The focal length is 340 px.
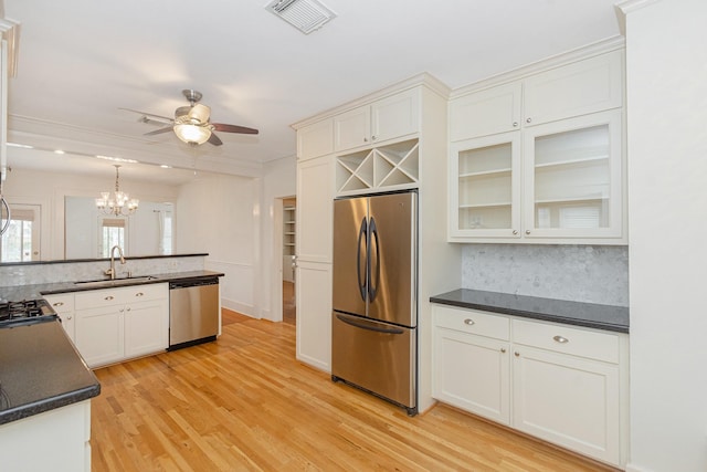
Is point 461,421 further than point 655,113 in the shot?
Yes

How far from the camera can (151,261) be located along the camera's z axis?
4348 mm

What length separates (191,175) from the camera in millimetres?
6840

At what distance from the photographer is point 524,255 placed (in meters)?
2.82

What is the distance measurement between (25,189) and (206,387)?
6163 millimetres

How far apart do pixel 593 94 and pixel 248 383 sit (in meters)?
3.62

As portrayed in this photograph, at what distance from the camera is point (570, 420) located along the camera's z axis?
211 centimetres

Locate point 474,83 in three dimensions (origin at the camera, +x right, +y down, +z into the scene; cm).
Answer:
(98, -124, 273)

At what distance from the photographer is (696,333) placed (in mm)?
1681

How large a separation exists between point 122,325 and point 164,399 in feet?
4.09

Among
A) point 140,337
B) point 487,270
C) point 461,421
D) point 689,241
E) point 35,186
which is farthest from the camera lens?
point 35,186

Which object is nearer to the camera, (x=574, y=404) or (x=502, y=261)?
(x=574, y=404)

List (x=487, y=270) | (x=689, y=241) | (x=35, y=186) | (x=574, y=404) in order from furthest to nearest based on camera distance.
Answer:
(x=35, y=186)
(x=487, y=270)
(x=574, y=404)
(x=689, y=241)

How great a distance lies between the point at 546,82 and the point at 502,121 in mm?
369

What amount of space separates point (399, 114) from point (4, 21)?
2.40 m

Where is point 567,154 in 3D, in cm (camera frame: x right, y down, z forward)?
(153, -58, 241)

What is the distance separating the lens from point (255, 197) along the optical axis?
5.65 m

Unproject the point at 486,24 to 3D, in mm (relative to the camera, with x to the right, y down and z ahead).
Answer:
(789, -1251, 1995)

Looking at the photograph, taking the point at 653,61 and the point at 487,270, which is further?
the point at 487,270

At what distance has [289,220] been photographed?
329 inches

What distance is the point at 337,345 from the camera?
10.4 ft

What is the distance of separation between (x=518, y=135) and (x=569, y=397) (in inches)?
71.7

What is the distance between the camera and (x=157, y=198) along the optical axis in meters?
7.92
